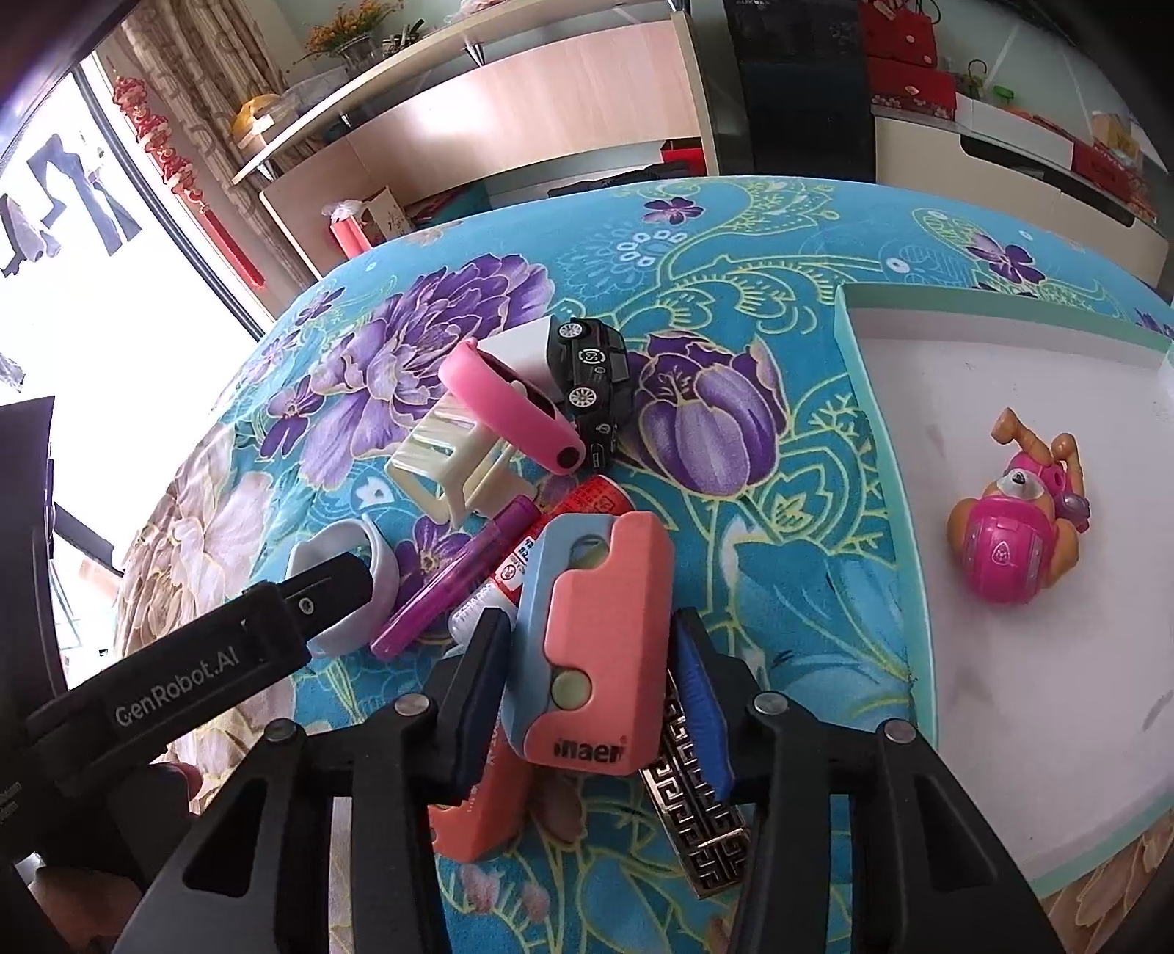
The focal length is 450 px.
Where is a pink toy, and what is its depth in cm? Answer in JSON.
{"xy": [499, 398], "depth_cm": 14.1}
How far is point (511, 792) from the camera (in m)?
0.11
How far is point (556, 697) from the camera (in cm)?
10.2
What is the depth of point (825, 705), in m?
0.11
